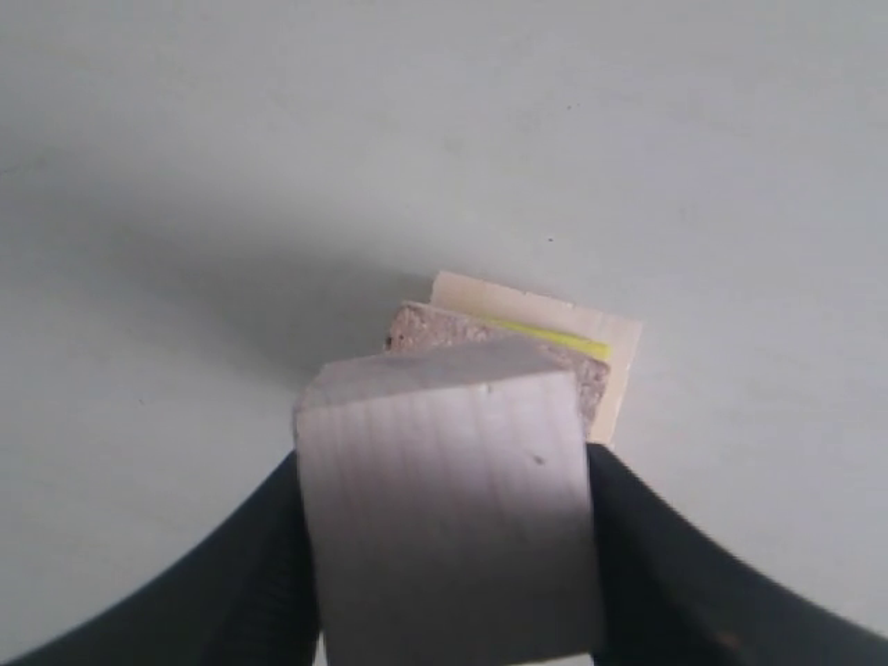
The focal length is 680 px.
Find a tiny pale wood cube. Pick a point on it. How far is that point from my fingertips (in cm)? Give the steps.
Where the fingertips would meet: at (450, 499), depth ≈ 12.0 cm
Tiny pale wood cube: at (446, 479), depth ≈ 9.3 cm
Forward = object depth − fingertip depth = 9.3 − 12.0 = -2.7 cm
Right of the fingertips ≈ -0.1 cm
Down from the fingertips ≈ -1.0 cm
Distance = √(forward² + right² + down²) = √((-2.7)² + (-0.1)² + (-1.0)²) = 2.9 cm
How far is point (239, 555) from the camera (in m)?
0.08
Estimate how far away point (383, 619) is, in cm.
6.8
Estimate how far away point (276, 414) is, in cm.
36.3
